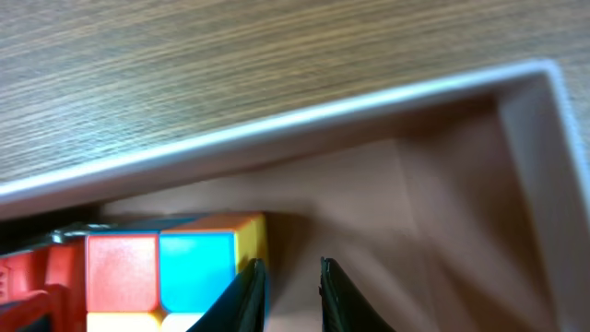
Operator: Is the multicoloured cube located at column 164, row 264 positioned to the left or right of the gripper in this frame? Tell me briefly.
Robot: Left, I think.
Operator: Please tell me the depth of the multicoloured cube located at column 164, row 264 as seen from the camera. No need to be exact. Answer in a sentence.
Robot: The camera is 4 inches from the multicoloured cube located at column 164, row 264.
